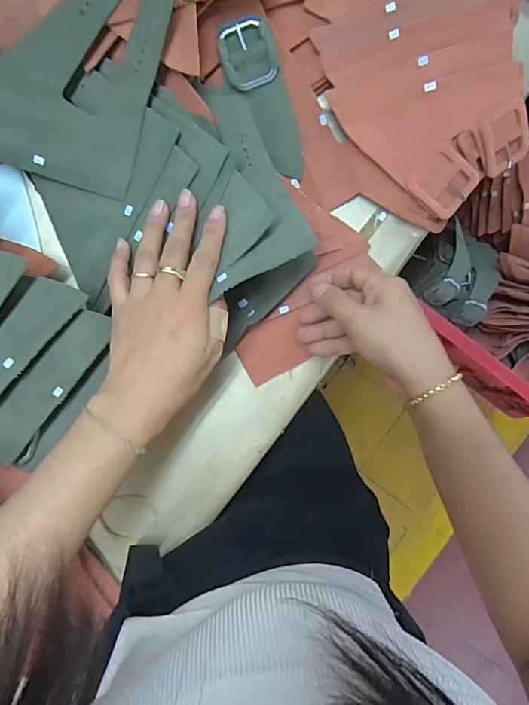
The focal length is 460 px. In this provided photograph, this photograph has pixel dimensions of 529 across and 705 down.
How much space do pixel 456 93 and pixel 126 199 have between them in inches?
11.02

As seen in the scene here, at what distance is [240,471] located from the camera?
0.423m

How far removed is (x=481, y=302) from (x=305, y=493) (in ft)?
1.395

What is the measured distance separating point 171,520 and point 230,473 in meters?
0.069

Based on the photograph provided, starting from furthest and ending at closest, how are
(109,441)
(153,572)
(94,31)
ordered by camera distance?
(153,572) → (94,31) → (109,441)

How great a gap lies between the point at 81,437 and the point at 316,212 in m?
0.251

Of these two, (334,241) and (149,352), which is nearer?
(149,352)

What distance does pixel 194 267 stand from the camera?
32.4cm

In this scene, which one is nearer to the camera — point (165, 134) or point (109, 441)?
point (109, 441)

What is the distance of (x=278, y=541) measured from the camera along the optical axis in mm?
398

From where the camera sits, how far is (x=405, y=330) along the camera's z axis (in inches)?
12.52

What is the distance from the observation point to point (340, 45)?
37.8 cm

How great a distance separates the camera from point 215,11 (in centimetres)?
36.2

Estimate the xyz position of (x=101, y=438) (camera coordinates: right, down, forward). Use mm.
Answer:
(-107, 56, 302)

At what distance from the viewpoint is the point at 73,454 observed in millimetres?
296

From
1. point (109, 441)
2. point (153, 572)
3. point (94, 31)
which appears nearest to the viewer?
point (109, 441)

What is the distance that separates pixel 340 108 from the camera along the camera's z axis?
1.264 feet

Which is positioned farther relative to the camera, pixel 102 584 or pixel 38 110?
pixel 102 584

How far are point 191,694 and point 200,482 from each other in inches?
8.83

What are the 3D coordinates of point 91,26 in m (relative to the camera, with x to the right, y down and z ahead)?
(-0.126, -0.238, 0.337)

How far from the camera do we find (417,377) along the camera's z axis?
0.310 metres

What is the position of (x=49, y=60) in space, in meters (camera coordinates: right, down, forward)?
(-0.162, -0.220, 0.349)

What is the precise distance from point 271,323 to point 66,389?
177 millimetres
